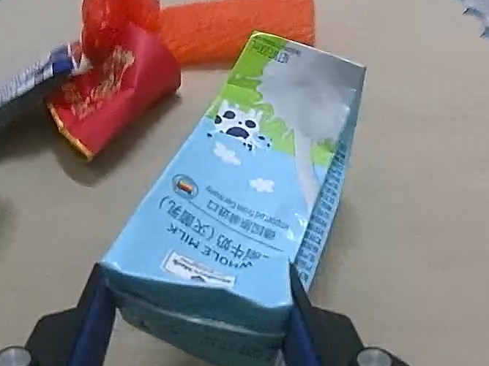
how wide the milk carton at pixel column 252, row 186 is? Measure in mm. 53
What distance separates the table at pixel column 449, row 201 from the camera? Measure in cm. 18.6
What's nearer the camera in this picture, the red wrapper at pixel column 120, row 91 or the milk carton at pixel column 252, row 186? milk carton
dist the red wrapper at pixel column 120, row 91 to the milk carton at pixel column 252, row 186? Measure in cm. 13.6
